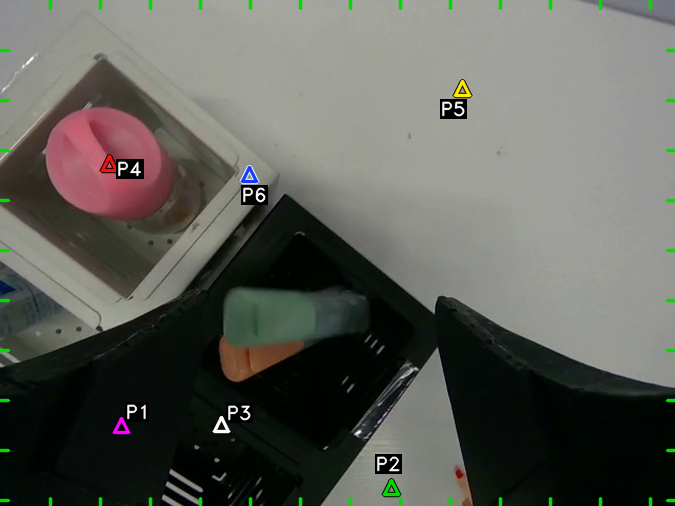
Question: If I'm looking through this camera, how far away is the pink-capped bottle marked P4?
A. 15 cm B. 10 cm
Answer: A. 15 cm

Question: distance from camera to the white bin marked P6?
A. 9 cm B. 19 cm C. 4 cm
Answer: B. 19 cm

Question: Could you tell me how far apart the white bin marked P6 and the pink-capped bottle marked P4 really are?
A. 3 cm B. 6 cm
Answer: B. 6 cm

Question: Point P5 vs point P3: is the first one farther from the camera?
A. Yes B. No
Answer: A. Yes

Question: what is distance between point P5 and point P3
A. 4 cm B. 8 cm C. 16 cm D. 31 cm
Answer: D. 31 cm

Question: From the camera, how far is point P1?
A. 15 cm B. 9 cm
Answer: B. 9 cm

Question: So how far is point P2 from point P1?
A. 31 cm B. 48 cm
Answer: A. 31 cm

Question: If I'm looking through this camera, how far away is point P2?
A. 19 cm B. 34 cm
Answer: B. 34 cm

